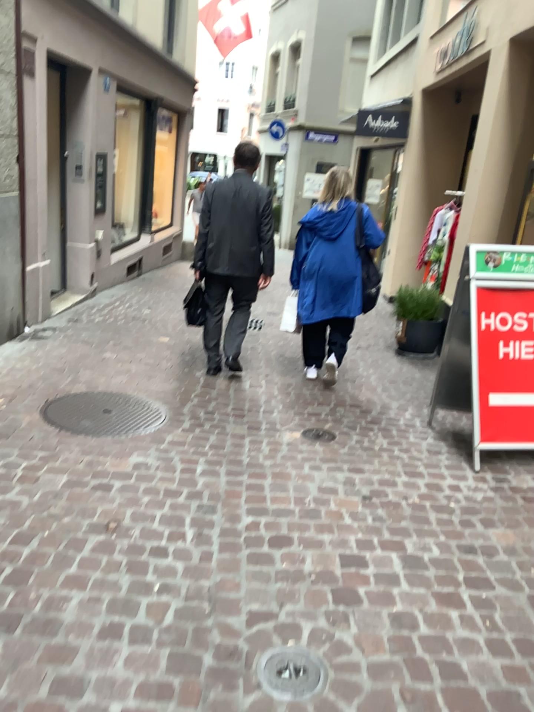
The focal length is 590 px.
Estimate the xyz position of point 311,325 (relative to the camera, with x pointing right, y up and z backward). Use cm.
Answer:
(34, 17, -434)

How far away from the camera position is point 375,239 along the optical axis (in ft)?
13.8

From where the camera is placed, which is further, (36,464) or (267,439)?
(267,439)

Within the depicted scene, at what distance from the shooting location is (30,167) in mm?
4703

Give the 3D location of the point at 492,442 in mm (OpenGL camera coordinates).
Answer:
(1211, -503, -3145)

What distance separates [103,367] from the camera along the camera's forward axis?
4.22 meters

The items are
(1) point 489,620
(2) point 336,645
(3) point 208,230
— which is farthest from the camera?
(3) point 208,230

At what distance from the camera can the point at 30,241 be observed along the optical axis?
187 inches

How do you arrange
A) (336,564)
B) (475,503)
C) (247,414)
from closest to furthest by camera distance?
(336,564)
(475,503)
(247,414)

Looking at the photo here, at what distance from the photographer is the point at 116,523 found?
2.32 metres

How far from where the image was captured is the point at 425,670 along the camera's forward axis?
1.71m

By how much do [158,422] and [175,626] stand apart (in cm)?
165

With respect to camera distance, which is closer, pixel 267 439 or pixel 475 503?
pixel 475 503

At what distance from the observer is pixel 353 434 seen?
3477 mm

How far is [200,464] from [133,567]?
0.88 metres

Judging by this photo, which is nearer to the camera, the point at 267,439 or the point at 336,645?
the point at 336,645

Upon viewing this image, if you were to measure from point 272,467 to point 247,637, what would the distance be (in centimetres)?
118

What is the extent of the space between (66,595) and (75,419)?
4.89 ft

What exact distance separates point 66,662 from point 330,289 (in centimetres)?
310

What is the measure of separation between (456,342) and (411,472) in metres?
0.96

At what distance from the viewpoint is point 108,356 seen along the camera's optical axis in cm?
449

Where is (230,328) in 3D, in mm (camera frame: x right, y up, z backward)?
(-259, 148, -4340)

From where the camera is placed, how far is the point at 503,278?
313cm
